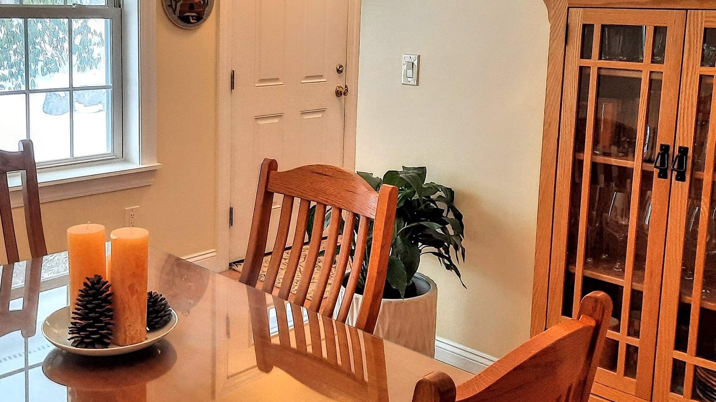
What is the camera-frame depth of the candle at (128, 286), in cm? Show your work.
Opposite edges: (128, 227), (126, 345)
Actual size across the line of sight: about 23.9 cm
Apparent size = sqrt((128 - 126)^2 + (345 - 227)^2) = 118 px
Focal length: about 800 px
Distance from the camera = focal length * actual size / apparent size = 800 * 23.9 / 118 = 162.0 cm
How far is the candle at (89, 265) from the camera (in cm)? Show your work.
Opposite edges: (71, 226), (74, 307)
Actual size across the line of sight: about 16.5 cm
Apparent size = sqrt((74 - 71)^2 + (307 - 226)^2) = 81 px
Distance from the camera = focal length * actual size / apparent size = 800 * 16.5 / 81 = 163.0 cm
